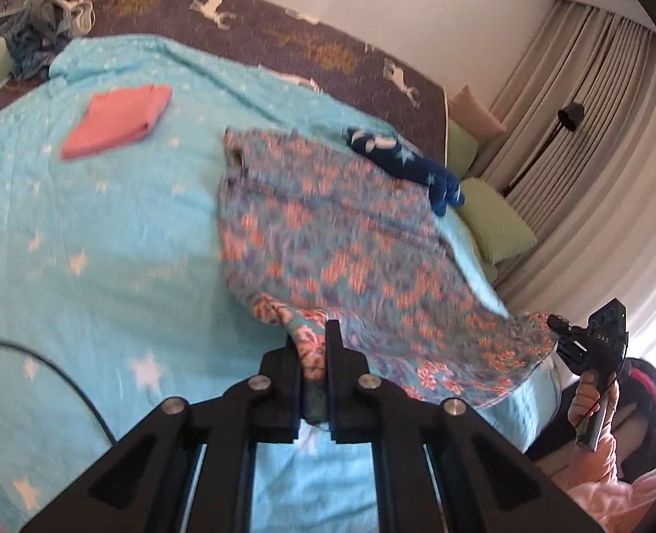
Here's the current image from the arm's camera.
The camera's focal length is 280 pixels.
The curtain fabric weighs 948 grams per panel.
Input: Is it the floral garment near [325, 240] or the point at [313, 338] that's farther from the camera?
Output: floral garment near [325, 240]
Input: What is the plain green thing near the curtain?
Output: A pillow or cushion
Input: Tell me which of the point at [288, 99] and the point at [124, 136] sits nearer to the lens.
Output: point at [124, 136]
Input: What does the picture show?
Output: A black gripper and a person holding another gripper are handling a floral garment on a bed with light blue bedding, with a folded pink cloth and cushions nearby.
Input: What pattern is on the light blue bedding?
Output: White stars
Input: I'm trying to tell which is farther from the camera, the point at [152, 156] or the bed near [98, 254].
Output: point at [152, 156]
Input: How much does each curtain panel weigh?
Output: Each curtain panel weighs 948 grams.
